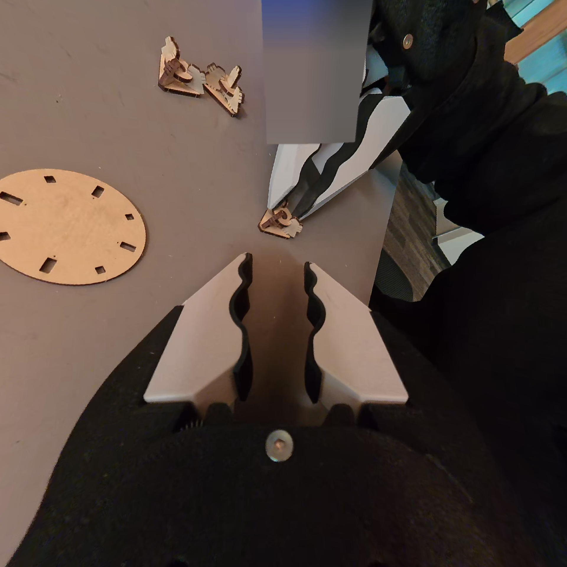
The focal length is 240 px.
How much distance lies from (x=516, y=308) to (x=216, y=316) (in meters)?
0.217

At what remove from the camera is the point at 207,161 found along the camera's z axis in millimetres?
162

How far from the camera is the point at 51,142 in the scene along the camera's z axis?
10.8 centimetres

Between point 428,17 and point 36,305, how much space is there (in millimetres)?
225

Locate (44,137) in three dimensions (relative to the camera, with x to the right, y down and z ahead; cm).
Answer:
(-10.7, -6.6, 10.7)

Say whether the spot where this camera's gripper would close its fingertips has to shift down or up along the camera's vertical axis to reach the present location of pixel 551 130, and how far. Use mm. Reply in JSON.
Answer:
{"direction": "up", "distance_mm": 125}

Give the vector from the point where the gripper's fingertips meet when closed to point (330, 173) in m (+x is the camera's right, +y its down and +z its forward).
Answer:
(0.032, -0.061, 0.012)

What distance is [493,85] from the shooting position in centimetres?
21.8

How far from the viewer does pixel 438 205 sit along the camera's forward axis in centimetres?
350.0

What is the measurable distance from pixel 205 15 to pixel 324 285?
0.264 meters

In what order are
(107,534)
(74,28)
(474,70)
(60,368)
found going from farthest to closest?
(474,70)
(74,28)
(60,368)
(107,534)

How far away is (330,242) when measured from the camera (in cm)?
22.9

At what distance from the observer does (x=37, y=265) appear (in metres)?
0.092

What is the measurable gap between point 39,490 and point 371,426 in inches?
4.29

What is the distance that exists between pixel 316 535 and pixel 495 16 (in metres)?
2.254

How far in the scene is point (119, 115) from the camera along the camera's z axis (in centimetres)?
13.2

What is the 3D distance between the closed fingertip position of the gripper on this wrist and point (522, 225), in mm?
227

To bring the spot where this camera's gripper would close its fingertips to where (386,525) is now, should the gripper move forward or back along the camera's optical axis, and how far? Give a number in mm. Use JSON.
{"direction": "back", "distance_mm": 113}

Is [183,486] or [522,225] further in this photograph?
[522,225]

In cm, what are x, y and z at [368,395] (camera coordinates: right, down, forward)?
(2.3, 3.0, 6.4)

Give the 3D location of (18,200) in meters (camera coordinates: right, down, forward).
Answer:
(-0.106, -0.033, 0.095)

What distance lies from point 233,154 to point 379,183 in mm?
262

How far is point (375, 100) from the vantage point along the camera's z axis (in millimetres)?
144

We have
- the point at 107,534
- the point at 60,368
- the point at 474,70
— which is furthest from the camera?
the point at 474,70

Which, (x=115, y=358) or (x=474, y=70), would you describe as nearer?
(x=115, y=358)

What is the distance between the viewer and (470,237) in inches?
102.89

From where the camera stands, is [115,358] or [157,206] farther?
[157,206]
